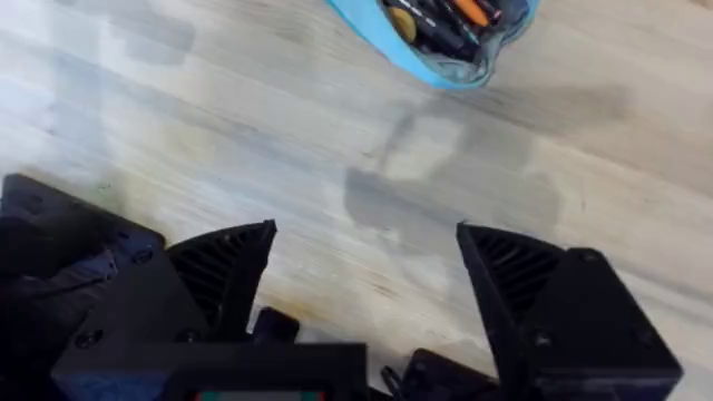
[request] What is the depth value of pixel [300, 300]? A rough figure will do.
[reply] 17 in
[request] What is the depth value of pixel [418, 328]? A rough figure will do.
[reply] 17 in
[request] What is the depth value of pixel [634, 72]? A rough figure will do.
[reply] 14 in
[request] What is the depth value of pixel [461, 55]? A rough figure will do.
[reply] 13 in
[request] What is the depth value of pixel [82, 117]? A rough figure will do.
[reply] 17 in
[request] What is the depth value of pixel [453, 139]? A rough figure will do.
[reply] 15 in
